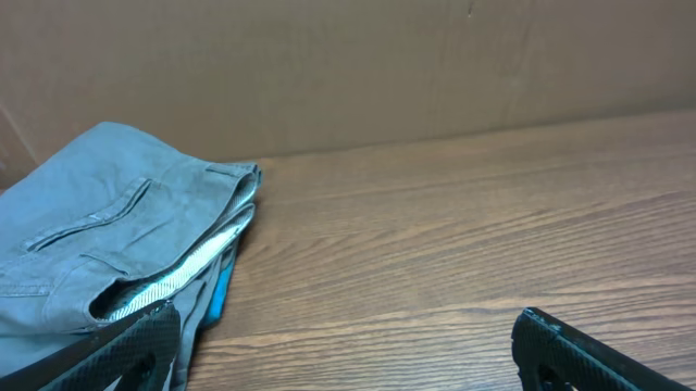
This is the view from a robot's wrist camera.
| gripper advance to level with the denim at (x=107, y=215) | 23.0 cm |
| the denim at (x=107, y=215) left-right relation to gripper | left |
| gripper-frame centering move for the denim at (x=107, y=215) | left by 23.9 cm and down by 9.7 cm |
